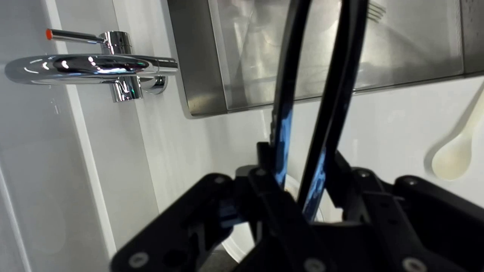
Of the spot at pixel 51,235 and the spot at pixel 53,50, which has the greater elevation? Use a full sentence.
The one that's higher is the spot at pixel 51,235.
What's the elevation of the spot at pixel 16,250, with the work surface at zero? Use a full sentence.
Measured up from the work surface, the spot at pixel 16,250 is at 21.1 cm.
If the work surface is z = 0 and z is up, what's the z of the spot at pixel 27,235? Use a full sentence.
Measured up from the work surface, the spot at pixel 27,235 is at 19.7 cm.
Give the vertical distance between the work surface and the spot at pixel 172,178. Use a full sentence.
Relative to the work surface, the height of the spot at pixel 172,178 is 0.0 cm.
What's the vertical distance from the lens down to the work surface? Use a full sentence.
The lens's height over the work surface is 37.2 cm.
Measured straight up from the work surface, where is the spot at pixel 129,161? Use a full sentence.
Measured up from the work surface, the spot at pixel 129,161 is at 4.3 cm.
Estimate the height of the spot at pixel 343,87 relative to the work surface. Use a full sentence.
Measured up from the work surface, the spot at pixel 343,87 is at 23.2 cm.
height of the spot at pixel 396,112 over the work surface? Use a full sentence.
Measured up from the work surface, the spot at pixel 396,112 is at 0.0 cm.
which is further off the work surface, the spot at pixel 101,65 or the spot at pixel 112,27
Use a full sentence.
Of the spot at pixel 101,65 and the spot at pixel 112,27, the spot at pixel 101,65 is higher.
